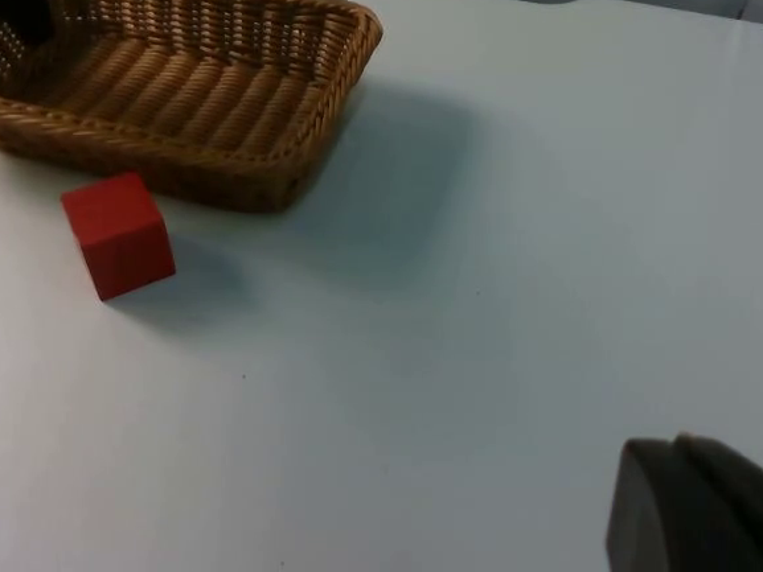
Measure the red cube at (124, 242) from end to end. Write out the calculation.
Actual span ~ 6.8 cm
Endpoints: (101, 181), (141, 286)
Span in the image = sqrt((141 - 101)**2 + (286 - 181)**2) = 112 px
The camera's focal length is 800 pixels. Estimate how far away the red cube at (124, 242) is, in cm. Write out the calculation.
Distance = focal length * actual span / span in the image = 800 * 6.8 / 112 = 48.6 cm
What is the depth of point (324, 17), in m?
0.608
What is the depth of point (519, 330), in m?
0.487
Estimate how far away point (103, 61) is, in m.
0.658
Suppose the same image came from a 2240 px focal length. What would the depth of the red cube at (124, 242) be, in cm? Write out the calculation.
Distance = focal length * actual span / span in the image = 2240 * 6.8 / 112 = 136.0 cm
